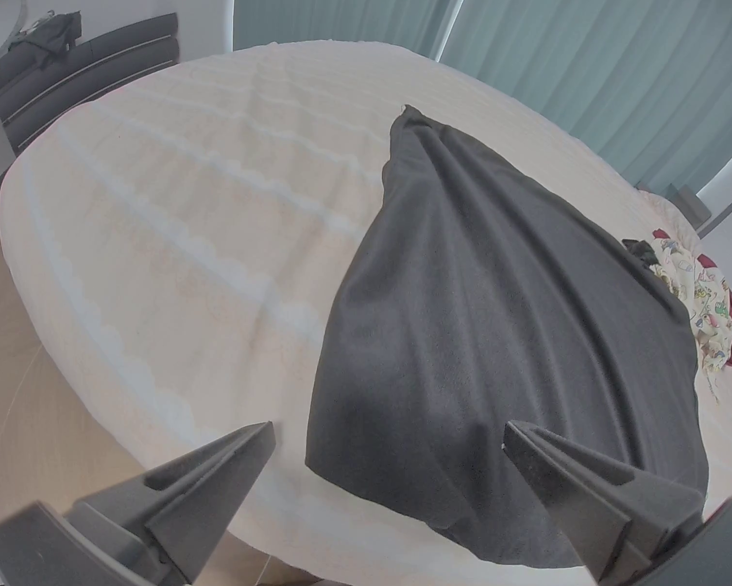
depth of the surface at (302, 459) -> Roughly 3.9 inches
How far off is the surface at (374, 259) from whoever took this picture? -> Roughly 6.2 inches
From where this photo was taken, how far away is the surface at (317, 516)? -> Roughly 3.4 inches
How far from the camera would you say the surface at (305, 122) is? -> Roughly 10.2 inches
